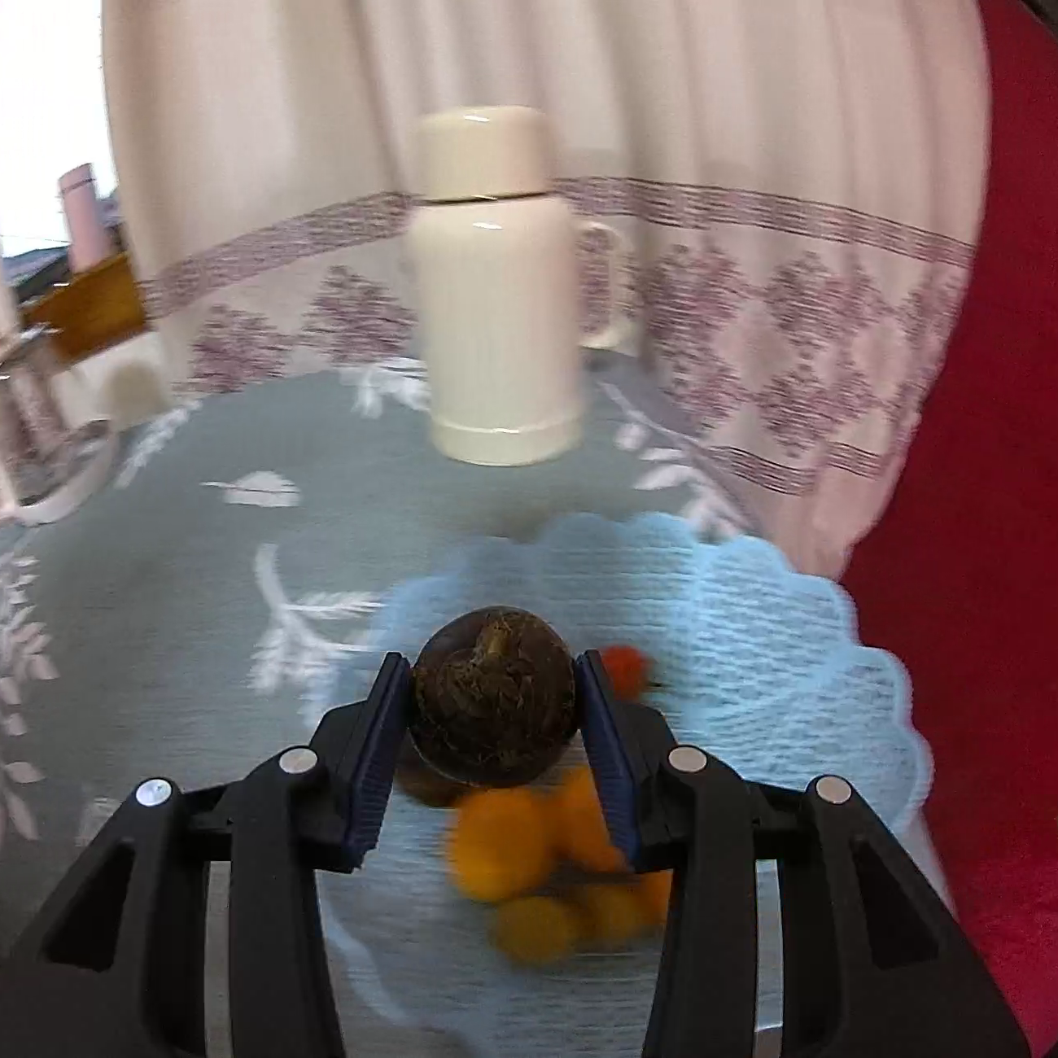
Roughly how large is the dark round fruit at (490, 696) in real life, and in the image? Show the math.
Real span ≈ 3.5 cm
Edges: (415, 694), (575, 699)
Span in the image = √((575 − 415)² + (699 − 694)²) = 160 px
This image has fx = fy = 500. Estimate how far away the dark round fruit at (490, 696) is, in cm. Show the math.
Distance = focal length × real span ÷ span in the image = 500 × 3.5 ÷ 160 = 10.9 cm
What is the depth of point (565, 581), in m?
0.22
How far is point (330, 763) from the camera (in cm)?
7.6
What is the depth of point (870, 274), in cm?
50.5
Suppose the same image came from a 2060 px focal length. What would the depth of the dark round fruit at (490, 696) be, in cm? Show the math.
Distance = focal length × real span ÷ span in the image = 2060 × 3.5 ÷ 160 = 45.1 cm
